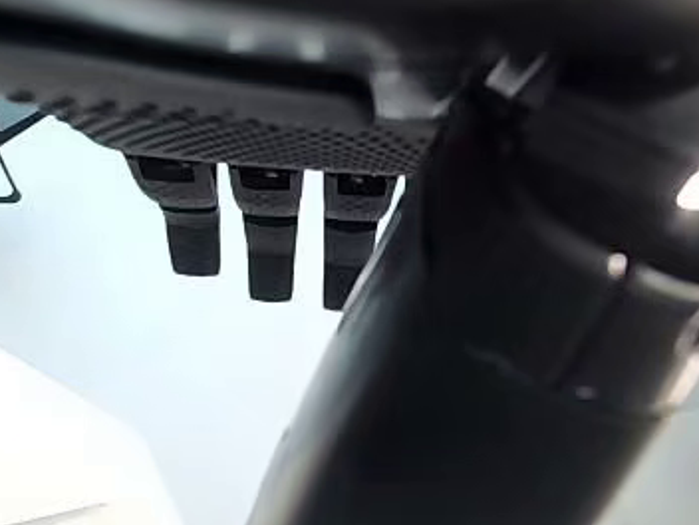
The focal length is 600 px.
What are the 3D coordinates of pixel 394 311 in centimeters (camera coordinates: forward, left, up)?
(6.0, -0.4, -0.5)

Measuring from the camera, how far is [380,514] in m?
0.064

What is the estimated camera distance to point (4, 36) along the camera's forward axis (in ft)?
0.173

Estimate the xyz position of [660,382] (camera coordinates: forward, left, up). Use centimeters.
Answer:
(5.7, -3.0, -1.2)

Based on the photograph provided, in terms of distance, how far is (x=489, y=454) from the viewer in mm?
61

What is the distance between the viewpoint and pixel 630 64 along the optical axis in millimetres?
54

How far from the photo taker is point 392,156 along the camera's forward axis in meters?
0.081

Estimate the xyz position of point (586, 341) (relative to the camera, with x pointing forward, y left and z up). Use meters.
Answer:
(0.056, -0.023, -0.007)

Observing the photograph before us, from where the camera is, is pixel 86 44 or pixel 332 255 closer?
pixel 86 44

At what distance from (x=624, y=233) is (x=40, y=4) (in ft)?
0.177

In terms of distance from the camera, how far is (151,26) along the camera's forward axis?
0.051 m

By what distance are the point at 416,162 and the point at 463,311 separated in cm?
3.0

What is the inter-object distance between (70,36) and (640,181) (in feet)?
0.175

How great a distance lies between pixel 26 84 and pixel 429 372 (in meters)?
0.048

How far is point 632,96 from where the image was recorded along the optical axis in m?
0.055

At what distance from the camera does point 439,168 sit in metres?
0.062

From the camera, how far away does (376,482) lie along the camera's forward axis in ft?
0.207

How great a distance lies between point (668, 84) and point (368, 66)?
27 mm

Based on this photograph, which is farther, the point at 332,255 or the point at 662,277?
the point at 332,255

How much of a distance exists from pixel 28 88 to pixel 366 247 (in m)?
0.090
